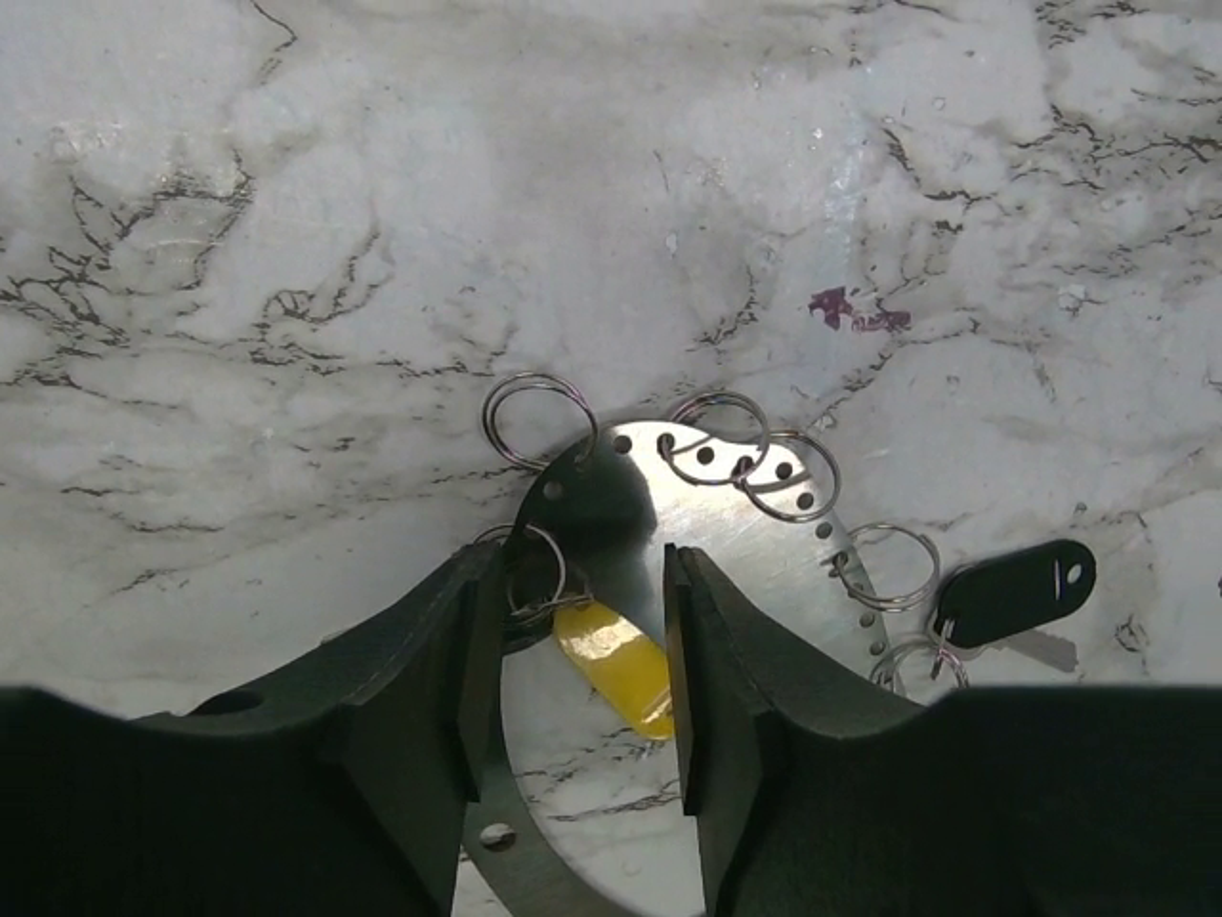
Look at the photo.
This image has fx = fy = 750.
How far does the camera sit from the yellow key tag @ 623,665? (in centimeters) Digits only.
17.7

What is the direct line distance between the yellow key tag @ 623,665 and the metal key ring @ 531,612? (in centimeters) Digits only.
2.6

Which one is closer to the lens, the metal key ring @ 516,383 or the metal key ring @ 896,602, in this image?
metal key ring @ 516,383

